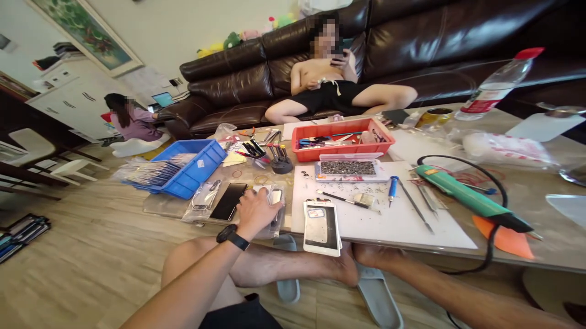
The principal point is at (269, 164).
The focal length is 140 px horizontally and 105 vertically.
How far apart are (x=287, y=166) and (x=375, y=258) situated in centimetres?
42.7

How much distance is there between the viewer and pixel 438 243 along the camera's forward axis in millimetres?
272

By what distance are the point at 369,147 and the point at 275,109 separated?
64.6 cm

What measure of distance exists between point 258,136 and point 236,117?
63.9 centimetres

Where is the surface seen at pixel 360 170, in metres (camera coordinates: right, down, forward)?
(0.264, 0.023, 0.413)

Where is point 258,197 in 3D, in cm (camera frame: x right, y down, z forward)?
(-2.9, 11.5, 38.3)

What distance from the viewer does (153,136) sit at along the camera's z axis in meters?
1.749

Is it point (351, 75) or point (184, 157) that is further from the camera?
point (351, 75)

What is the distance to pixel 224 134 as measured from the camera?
83.6 cm

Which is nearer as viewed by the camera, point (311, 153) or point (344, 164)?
point (344, 164)

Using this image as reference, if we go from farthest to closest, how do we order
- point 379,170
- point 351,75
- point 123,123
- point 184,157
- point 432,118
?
1. point 123,123
2. point 351,75
3. point 184,157
4. point 432,118
5. point 379,170

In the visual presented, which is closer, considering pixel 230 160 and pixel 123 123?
pixel 230 160

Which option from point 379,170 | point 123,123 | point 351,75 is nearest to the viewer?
point 379,170

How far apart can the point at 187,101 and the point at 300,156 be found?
1.627 m

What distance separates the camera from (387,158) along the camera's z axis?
0.453 meters

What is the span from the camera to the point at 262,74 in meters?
1.266

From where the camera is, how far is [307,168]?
0.494m

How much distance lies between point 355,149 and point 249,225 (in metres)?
0.418

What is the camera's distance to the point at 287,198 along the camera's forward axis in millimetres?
428

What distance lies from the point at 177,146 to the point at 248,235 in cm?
68.7

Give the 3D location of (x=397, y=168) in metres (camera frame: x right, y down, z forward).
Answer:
(0.364, 0.013, 0.405)

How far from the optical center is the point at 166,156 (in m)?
0.690

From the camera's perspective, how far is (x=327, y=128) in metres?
0.580
